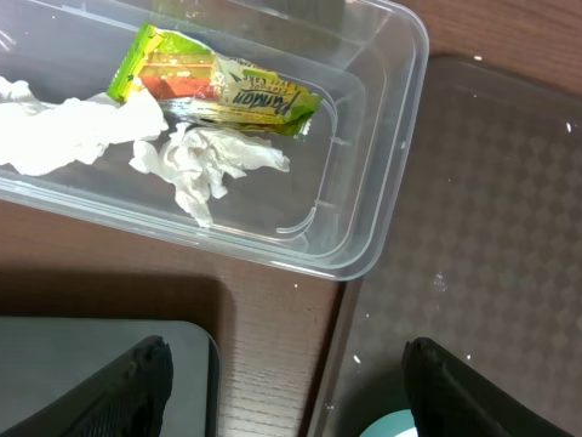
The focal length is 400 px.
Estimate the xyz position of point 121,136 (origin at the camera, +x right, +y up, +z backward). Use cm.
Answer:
(-10.2, 4.9, -23.6)

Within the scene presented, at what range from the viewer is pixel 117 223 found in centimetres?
26.5

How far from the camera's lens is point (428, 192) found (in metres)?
0.29

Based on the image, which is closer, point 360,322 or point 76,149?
point 76,149

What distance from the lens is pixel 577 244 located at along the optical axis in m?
0.30

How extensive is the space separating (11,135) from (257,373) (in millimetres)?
218

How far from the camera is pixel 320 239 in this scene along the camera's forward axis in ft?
0.92

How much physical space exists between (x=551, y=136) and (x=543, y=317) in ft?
0.46

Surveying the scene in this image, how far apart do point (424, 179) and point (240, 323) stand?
0.17m

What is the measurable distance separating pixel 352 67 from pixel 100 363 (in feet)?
0.87

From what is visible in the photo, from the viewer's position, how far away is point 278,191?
0.28 metres

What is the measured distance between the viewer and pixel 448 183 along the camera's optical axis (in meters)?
0.29

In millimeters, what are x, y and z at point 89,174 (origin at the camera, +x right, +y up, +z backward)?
(-135, 30, -261)

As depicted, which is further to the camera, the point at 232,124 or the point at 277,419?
the point at 277,419

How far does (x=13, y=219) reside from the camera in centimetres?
25.8

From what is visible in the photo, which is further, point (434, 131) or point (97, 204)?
point (434, 131)

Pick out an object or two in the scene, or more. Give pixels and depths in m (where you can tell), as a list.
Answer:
- clear tub (377, 182)
- wrapper (214, 90): 0.256 m

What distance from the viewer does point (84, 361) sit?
0.26m
